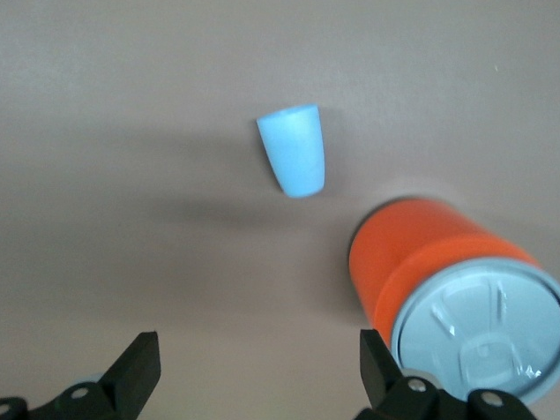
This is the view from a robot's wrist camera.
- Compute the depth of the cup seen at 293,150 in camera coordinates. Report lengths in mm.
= 400
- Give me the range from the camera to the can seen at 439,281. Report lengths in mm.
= 294
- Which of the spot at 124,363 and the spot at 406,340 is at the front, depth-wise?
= spot at 124,363
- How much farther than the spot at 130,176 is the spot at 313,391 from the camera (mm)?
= 79
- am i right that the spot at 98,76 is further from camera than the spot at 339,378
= no
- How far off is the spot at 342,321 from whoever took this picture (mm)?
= 538
